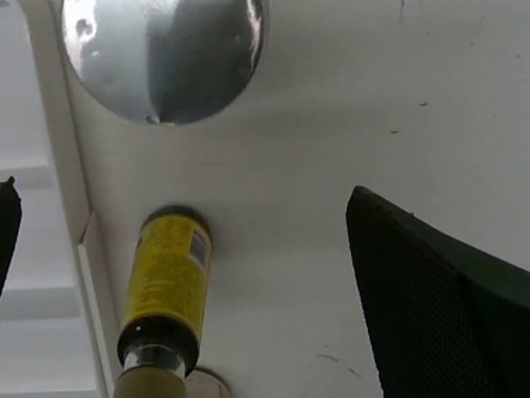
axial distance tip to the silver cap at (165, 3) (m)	0.038
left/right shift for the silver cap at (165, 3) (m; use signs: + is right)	-0.004
